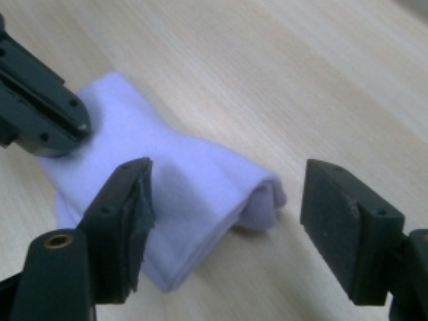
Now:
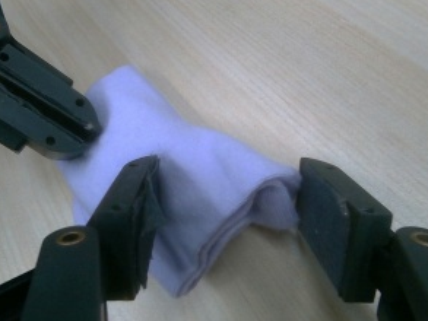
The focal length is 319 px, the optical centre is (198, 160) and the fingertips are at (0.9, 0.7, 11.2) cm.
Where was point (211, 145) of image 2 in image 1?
[203, 150]
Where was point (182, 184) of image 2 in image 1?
[173, 187]
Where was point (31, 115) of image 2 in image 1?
[26, 111]
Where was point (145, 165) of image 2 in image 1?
[137, 168]
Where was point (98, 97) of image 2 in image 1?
[90, 99]
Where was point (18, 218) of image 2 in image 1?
out of view
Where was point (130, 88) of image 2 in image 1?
[122, 93]
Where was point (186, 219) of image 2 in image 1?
[176, 222]
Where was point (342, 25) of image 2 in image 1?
[312, 55]
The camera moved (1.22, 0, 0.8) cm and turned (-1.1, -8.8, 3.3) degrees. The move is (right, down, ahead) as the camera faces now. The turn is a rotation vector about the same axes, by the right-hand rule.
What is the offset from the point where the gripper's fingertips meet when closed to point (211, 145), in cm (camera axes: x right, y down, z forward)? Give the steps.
Match in image 1: (203, 150)
Lens distortion: small
Corrected for the turn = (203, 150) rotated by (1.1, 8.8, -3.3) degrees = (252, 142)
Parallax in x = 252 - 211 = 41 px
Pixels from centre = 252 - 198 = 54 px
Depth = (focal length × move right - pixels from centre × move ahead) / parallax = (319 × 1.22 - 54 × 0.8) / 41 = (389.18 - 43.2) / 41 = 345.98 / 41 = 8.4 cm
Right of the camera = (x - centre x) × depth / focal length = (211 - 198) × 8.4 / 319 = 0.3 cm
Down from the camera = (y - centre y) × depth / focal length = (145 - 160) × 8.4 / 319 = -0.4 cm
From the fingertips = (right, down, depth) - fingertips = (0.3, -0.4, 8.4) - (0.9, 0.7, 11.2) = (-0.6, -1.1, -2.8) cm
Between the fingers? no
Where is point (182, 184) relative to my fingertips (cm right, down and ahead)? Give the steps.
Match in image 1: (173, 187)
Lens distortion: small
Corrected for the turn = (173, 187) rotated by (1.1, 8.8, -3.3) degrees = (223, 181)
Parallax in x = 223 - 182 = 41 px
Pixels from centre = 223 - 198 = 25 px
Depth = (focal length × move right - pixels from centre × move ahead) / parallax = (319 × 1.22 - 25 × 0.8) / 41 = (389.18 - 20) / 41 = 369.18 / 41 = 9.0 cm
Right of the camera = (x - centre x) × depth / focal length = (182 - 198) × 9.0 / 319 = -0.5 cm
Down from the camera = (y - centre y) × depth / focal length = (184 - 160) × 9.0 / 319 = 0.7 cm
From the fingertips = (right, down, depth) - fingertips = (-0.5, 0.7, 9.0) - (0.9, 0.7, 11.2) = (-1.4, 0.0, -2.2) cm
Between the fingers? yes
